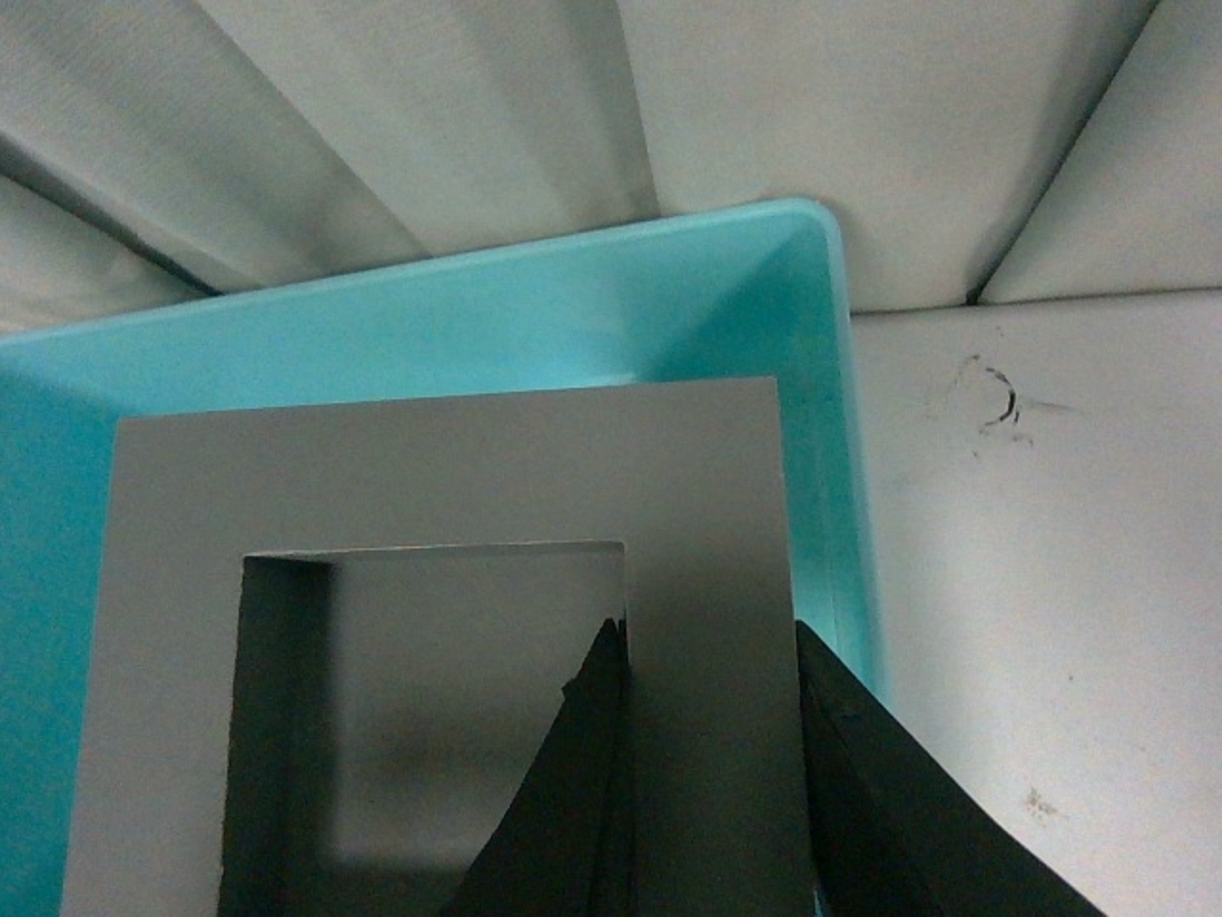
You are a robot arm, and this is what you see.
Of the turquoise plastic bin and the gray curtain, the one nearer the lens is the gray curtain.
